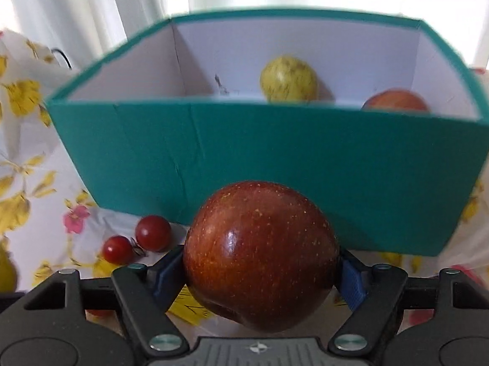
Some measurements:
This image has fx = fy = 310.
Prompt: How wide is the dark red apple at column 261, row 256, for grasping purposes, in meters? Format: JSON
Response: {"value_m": 0.054}

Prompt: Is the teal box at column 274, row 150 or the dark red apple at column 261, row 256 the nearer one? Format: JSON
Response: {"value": "dark red apple"}

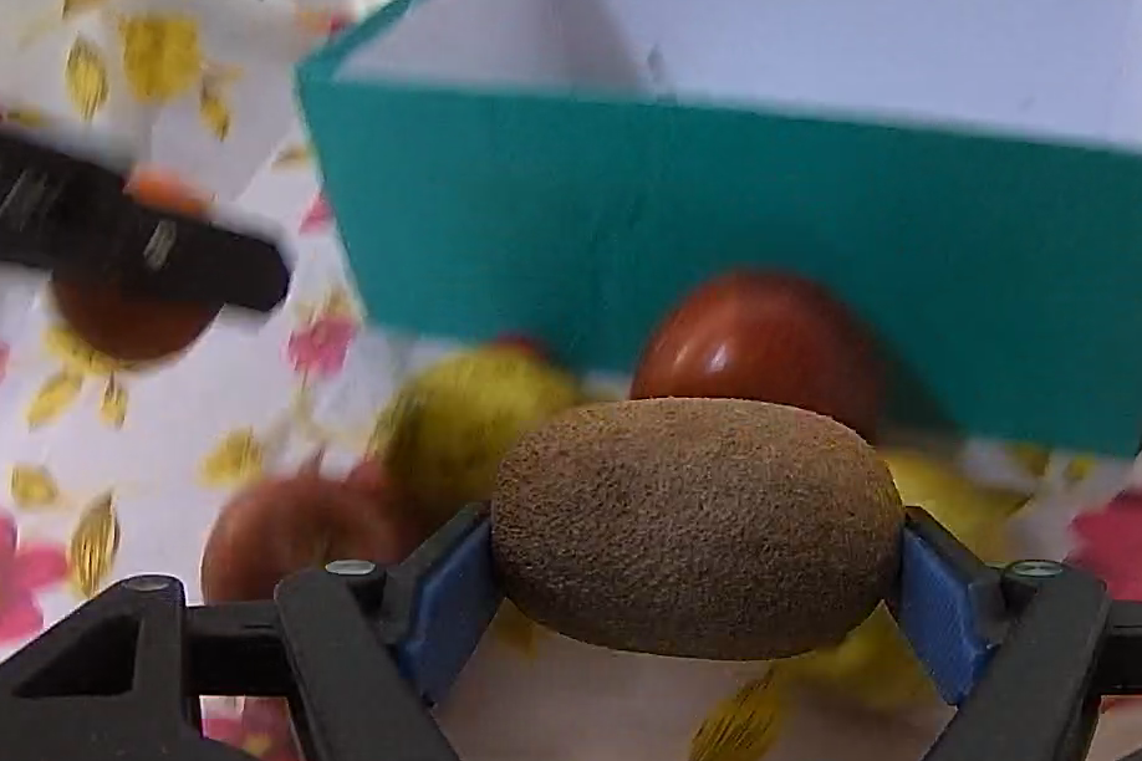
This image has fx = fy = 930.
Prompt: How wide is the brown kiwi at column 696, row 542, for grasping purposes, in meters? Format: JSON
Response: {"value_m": 0.034}

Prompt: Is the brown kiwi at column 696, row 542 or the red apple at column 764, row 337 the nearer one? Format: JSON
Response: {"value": "brown kiwi"}

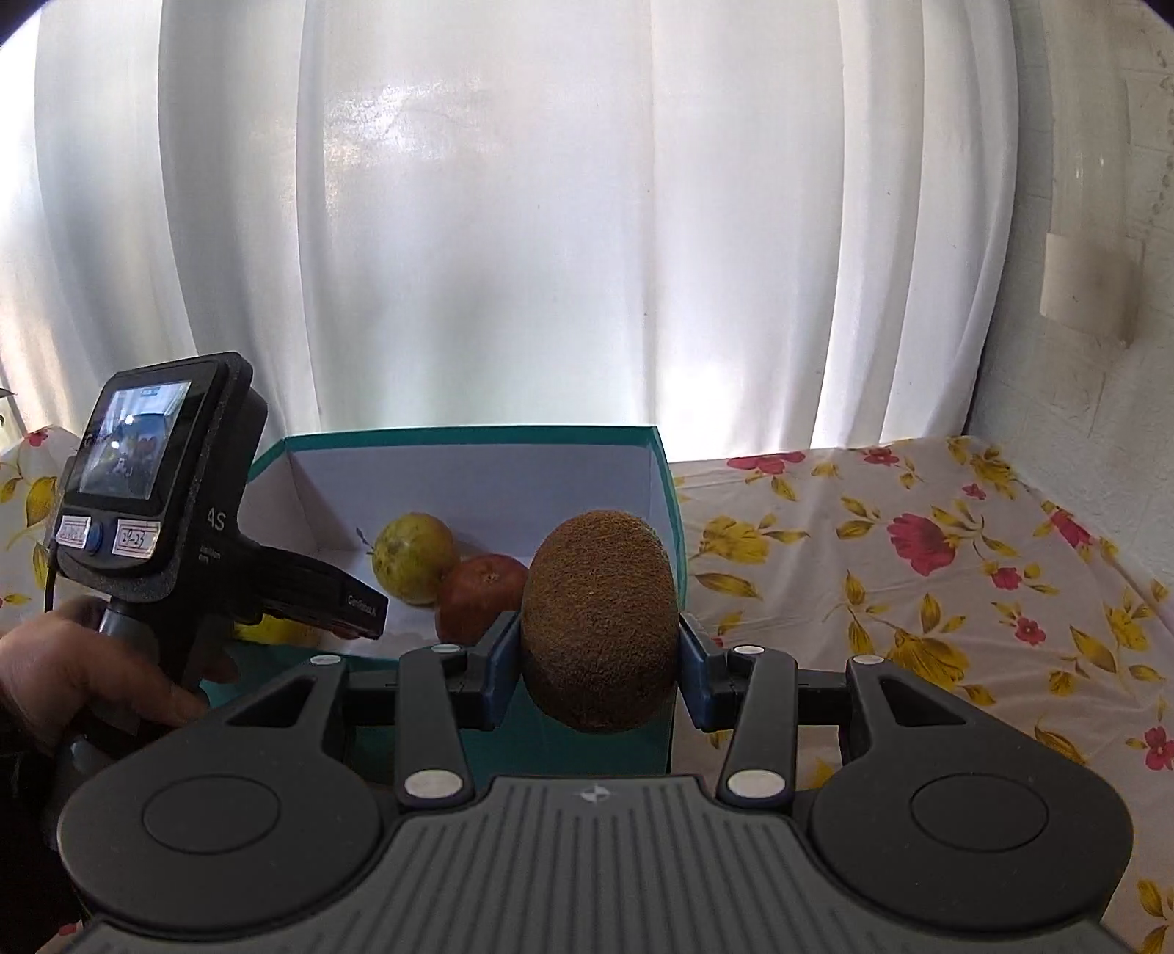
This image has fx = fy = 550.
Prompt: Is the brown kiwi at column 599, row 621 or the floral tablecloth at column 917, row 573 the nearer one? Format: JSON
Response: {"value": "brown kiwi"}

